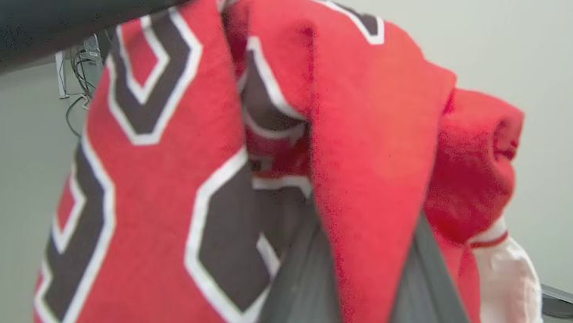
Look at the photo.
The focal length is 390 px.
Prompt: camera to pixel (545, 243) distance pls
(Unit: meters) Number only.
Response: 0.62

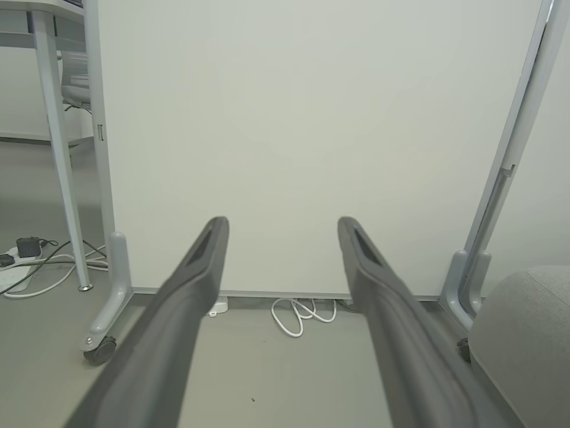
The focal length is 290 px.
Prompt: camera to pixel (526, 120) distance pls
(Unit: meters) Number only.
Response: 0.70

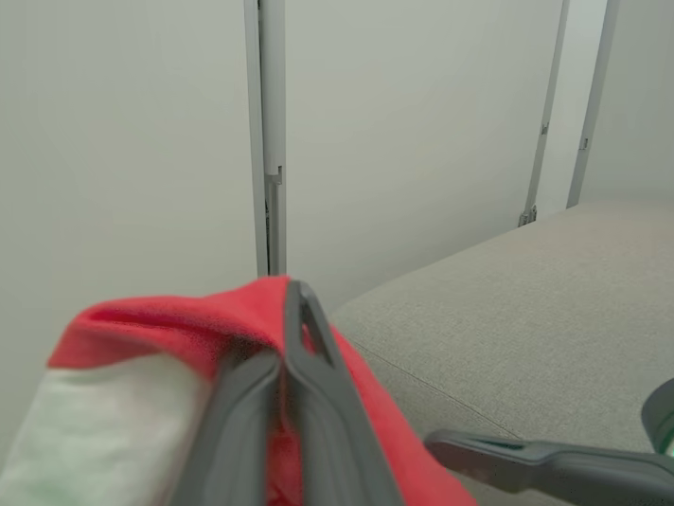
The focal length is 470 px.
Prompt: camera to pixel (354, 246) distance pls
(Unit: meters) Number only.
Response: 1.05

